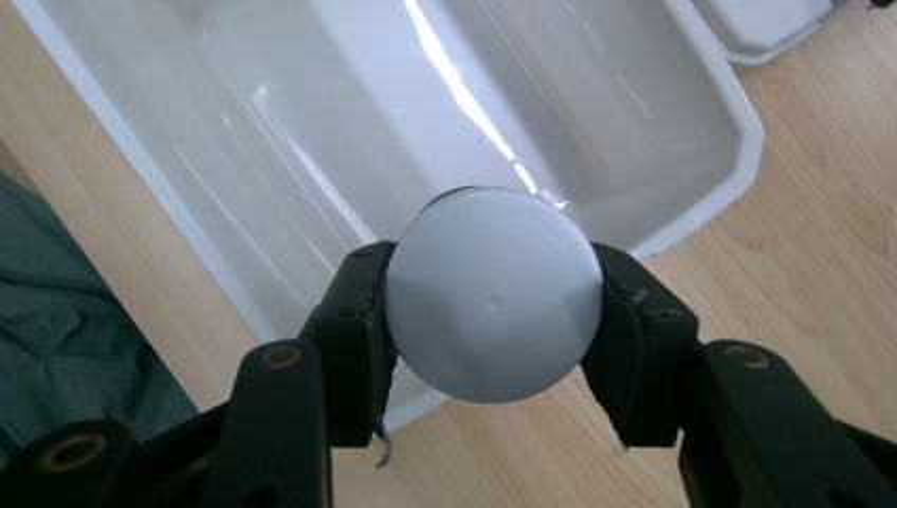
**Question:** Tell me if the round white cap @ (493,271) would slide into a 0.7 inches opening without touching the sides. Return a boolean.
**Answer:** false

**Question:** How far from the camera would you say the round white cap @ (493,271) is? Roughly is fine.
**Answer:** 3 inches

